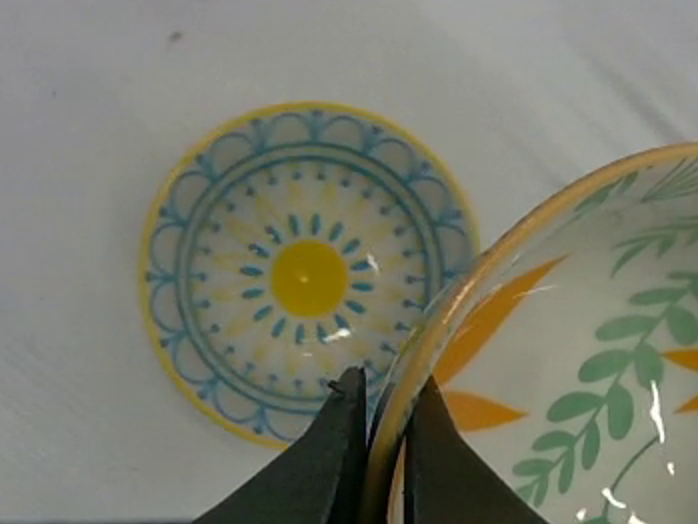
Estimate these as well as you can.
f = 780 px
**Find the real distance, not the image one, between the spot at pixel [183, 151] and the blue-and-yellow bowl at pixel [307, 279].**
Looks like 7.3 cm.

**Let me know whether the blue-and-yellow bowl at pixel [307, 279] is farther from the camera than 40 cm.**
no

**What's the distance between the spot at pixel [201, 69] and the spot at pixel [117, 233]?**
roughly 7.5 cm

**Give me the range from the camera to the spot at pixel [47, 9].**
Its depth is about 32.3 cm.

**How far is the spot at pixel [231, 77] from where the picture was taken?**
Somewhere near 33.2 cm.

